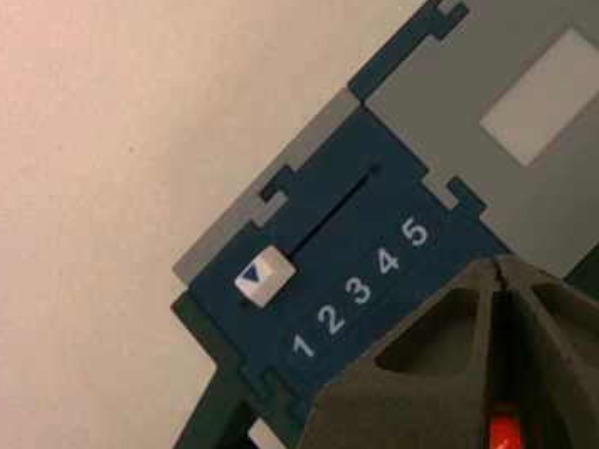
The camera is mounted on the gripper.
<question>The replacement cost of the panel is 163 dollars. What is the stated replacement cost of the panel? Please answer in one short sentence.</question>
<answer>The replacement cost of the panel is 163 dollars.</answer>
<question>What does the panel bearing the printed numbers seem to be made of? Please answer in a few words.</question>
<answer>Apparently plastic</answer>
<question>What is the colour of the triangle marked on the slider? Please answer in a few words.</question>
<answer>Dark blue</answer>
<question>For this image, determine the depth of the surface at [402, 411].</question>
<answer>~0.080 m</answer>
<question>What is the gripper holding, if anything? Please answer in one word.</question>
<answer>Nothing</answer>
